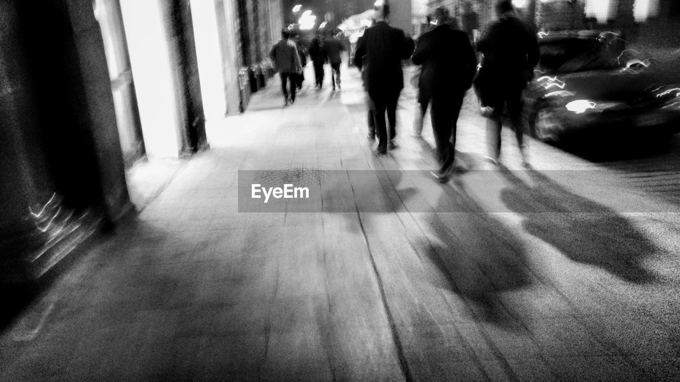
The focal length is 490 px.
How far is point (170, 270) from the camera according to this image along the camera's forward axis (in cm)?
367

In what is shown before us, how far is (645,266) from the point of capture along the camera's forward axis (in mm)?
3490

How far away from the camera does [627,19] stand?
19109 millimetres

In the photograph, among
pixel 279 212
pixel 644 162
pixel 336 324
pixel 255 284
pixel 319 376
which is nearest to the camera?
pixel 319 376

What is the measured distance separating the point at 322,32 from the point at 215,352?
21.2 m

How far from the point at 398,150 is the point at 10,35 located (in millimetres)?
4996

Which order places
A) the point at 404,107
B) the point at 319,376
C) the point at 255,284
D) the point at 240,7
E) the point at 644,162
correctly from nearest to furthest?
1. the point at 319,376
2. the point at 255,284
3. the point at 644,162
4. the point at 404,107
5. the point at 240,7

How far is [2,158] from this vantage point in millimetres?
3256

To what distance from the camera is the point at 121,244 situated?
13.7ft

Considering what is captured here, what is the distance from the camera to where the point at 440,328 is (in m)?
2.83

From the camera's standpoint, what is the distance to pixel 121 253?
400 cm

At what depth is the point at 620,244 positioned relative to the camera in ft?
12.7

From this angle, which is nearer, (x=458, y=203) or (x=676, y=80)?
(x=458, y=203)

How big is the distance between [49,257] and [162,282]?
915 millimetres

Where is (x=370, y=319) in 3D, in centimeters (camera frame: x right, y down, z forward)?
(18, 78, 295)

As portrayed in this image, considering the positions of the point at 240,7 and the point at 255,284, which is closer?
the point at 255,284

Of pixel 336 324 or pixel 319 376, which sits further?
pixel 336 324

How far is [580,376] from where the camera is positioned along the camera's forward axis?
2389 mm

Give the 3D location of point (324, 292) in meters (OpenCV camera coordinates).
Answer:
(-0.10, 0.68, 3.30)

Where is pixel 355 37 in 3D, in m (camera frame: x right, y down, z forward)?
(1.02, -10.34, 32.97)

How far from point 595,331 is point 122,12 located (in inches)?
258

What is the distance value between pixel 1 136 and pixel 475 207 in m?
3.92

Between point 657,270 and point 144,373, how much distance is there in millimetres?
3377
